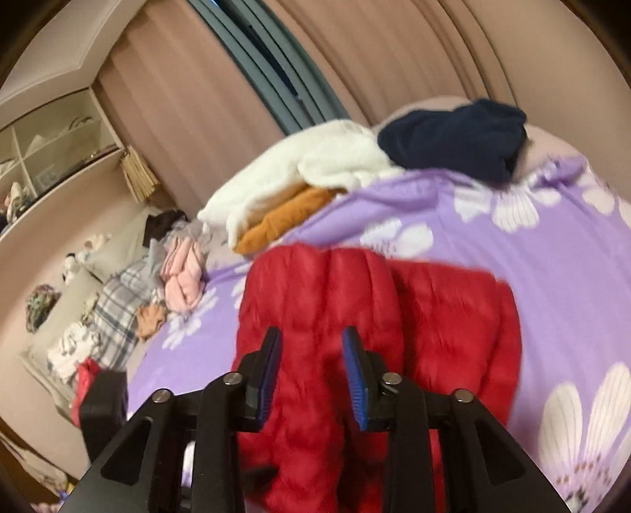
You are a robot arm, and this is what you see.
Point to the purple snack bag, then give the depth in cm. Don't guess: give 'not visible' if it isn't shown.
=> not visible
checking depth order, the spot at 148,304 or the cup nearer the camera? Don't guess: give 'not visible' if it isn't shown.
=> not visible
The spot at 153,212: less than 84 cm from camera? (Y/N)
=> N
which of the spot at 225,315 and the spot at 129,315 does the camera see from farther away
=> spot at 129,315
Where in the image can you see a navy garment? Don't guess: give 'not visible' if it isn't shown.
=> 458,138
